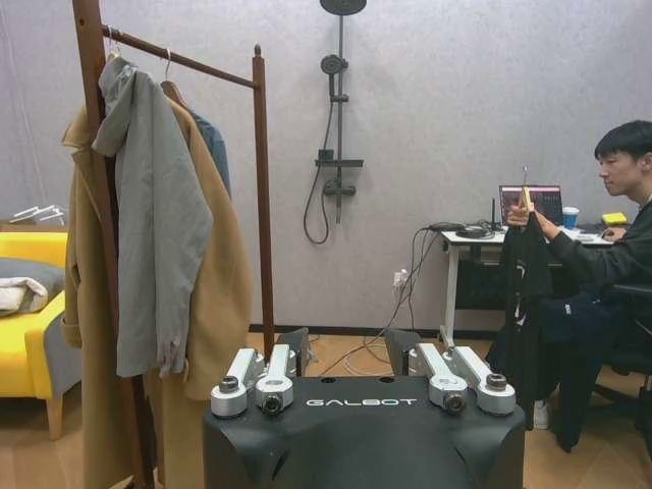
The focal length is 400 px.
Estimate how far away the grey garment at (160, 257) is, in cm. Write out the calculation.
Physical span ~ 61.2 cm
Edges: (140, 71), (173, 372)
Apparent span = sqrt((173 - 140)**2 + (372 - 71)**2) = 303 px
Depth = focal length * physical span / apparent span = 400 * 61.2 / 303 = 80.8 cm
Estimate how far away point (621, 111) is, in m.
2.23
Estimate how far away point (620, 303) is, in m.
1.48
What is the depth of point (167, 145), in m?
0.77
